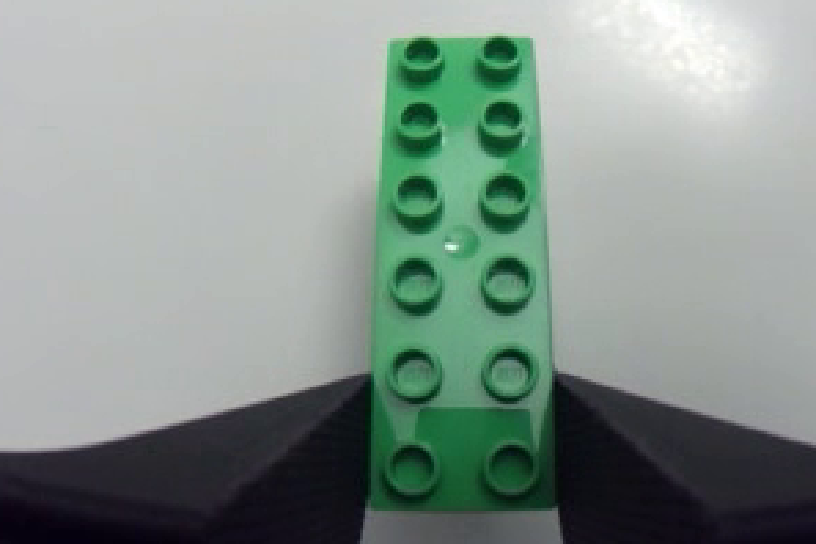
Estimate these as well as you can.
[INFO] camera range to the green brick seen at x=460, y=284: 0.107 metres
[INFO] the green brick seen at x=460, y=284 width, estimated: 0.030 metres
